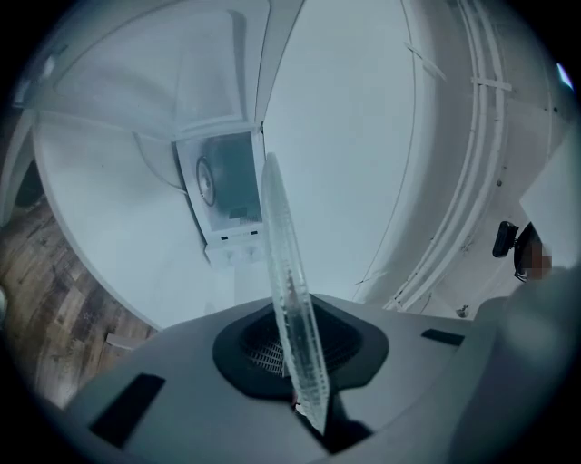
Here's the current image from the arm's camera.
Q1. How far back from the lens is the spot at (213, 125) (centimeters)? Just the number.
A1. 25.5

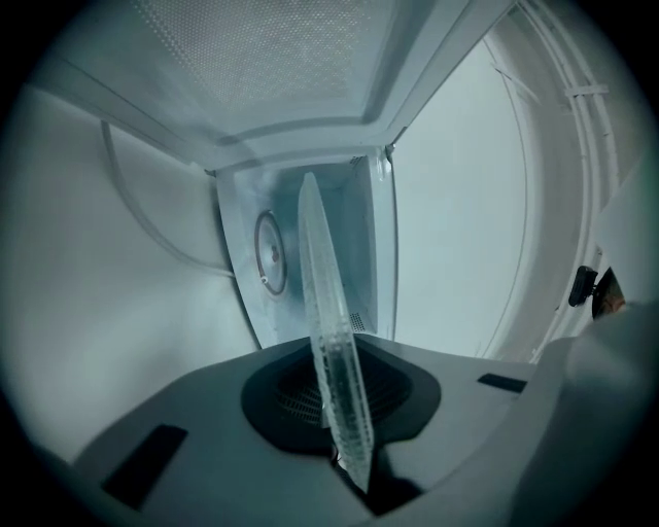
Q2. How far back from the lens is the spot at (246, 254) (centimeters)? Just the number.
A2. 20.7

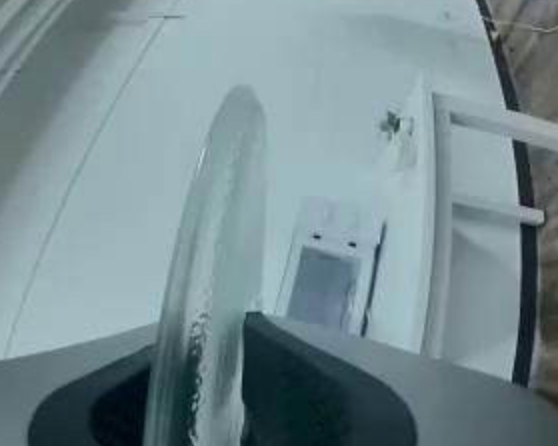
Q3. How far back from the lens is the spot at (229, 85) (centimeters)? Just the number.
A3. 138.3

